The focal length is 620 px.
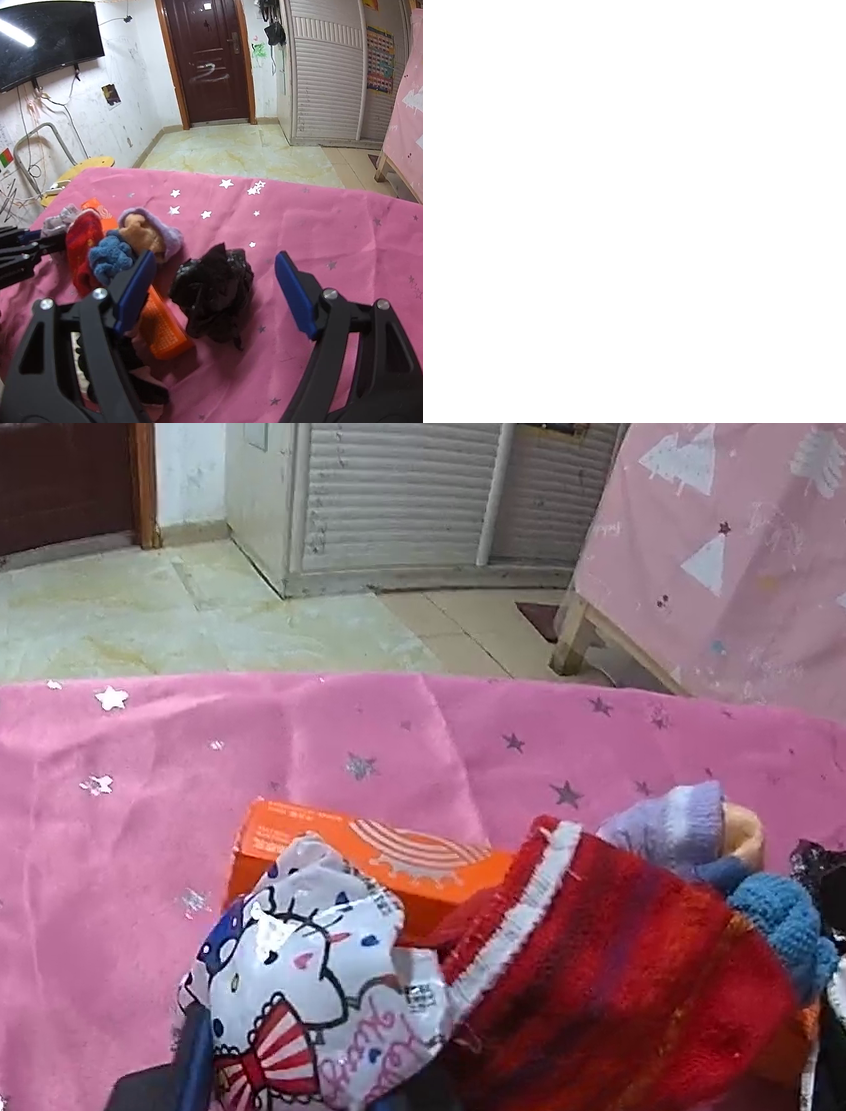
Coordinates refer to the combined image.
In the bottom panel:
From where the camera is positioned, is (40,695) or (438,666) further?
(438,666)

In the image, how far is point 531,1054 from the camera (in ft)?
0.360

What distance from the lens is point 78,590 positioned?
1778mm

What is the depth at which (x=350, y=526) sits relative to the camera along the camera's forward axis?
1840mm

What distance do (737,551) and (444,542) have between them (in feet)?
3.474

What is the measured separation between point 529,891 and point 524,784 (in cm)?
10.0

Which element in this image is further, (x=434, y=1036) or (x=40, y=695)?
(x=40, y=695)

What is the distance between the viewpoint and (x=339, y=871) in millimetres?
115

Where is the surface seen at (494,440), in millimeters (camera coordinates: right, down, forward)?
(293, -1096, 1861)

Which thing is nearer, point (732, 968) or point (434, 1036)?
point (434, 1036)

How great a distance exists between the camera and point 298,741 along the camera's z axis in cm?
20.7

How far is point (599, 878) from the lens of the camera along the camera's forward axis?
0.403ft

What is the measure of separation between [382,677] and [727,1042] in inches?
7.19

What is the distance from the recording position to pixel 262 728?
0.682ft

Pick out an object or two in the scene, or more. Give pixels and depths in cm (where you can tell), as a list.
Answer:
- pink starred tablecloth (38, 889): 13.9 cm
- orange box (358, 859)

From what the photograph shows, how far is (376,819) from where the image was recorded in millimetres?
188

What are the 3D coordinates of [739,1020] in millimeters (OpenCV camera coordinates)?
(73, 50, 115)

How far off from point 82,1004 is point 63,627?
72.16 inches
